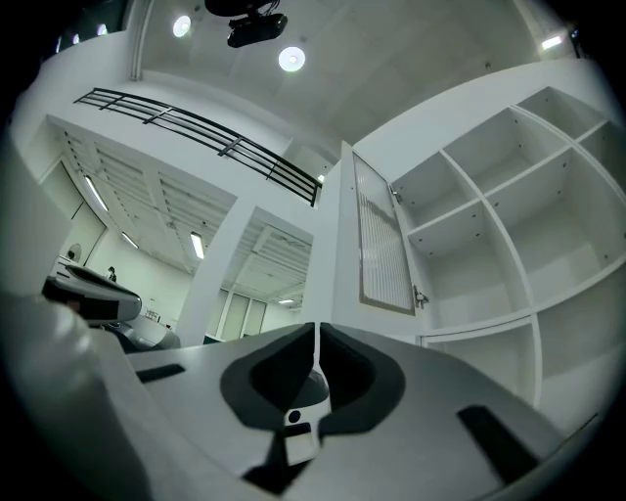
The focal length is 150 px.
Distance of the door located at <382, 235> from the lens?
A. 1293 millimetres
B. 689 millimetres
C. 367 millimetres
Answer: C. 367 millimetres
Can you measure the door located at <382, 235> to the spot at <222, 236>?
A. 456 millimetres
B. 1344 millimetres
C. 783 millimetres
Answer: B. 1344 millimetres
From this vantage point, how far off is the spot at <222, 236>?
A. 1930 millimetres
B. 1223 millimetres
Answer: B. 1223 millimetres
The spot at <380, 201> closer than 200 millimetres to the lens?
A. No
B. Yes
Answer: A. No
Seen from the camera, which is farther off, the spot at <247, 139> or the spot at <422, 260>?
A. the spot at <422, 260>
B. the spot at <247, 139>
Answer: B. the spot at <247, 139>
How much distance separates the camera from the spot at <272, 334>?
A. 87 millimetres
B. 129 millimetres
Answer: A. 87 millimetres
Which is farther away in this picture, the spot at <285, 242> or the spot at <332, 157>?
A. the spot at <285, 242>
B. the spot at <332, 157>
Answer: B. the spot at <332, 157>
